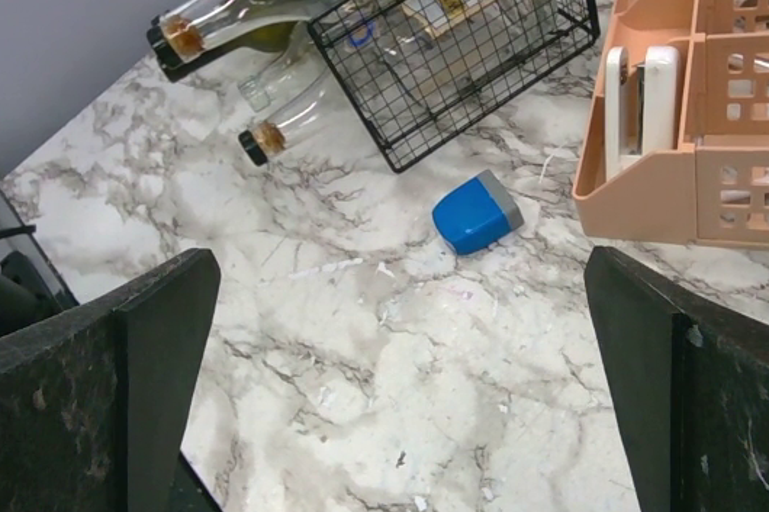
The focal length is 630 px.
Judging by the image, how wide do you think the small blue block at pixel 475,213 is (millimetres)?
52mm

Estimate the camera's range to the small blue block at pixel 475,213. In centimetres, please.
41.4cm

